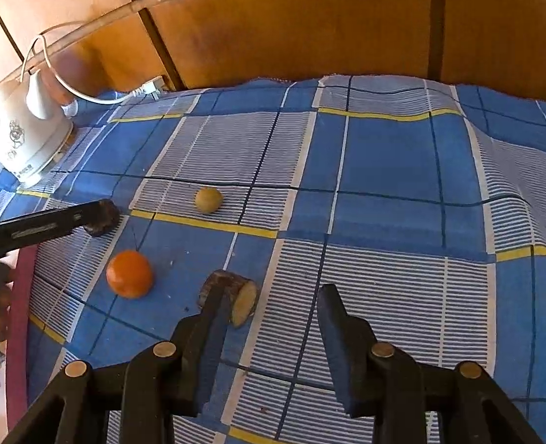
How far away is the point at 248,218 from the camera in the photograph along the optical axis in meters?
0.258

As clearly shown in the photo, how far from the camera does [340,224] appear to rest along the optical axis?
23.4cm

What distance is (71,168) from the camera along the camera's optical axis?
1.227 feet

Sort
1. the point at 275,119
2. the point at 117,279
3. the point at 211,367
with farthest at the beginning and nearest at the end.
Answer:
the point at 275,119, the point at 117,279, the point at 211,367

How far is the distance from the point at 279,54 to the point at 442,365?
0.384 m

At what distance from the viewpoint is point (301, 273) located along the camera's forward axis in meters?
0.220

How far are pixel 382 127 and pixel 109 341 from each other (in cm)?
32.6

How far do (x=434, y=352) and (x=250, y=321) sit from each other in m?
0.130

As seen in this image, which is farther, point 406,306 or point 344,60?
point 344,60

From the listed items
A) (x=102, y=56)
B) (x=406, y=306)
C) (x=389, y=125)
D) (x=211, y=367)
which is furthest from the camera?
(x=102, y=56)

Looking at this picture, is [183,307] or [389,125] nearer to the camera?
[183,307]

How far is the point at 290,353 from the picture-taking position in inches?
7.44

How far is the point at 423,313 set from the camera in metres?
0.182

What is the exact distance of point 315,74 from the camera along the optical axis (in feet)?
1.207

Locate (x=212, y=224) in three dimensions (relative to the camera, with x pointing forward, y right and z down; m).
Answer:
(0.263, -0.054, 0.002)

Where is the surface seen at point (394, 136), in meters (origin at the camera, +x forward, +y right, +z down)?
(0.271, 0.119, -0.083)

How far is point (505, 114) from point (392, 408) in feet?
1.174

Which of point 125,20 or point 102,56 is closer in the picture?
point 125,20

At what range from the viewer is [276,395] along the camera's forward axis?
0.174 m

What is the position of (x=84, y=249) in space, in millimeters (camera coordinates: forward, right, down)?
(280, -204, 31)

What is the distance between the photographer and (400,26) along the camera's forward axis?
27.7 cm

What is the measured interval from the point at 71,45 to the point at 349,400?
61.4cm

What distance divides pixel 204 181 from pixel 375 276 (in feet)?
0.608
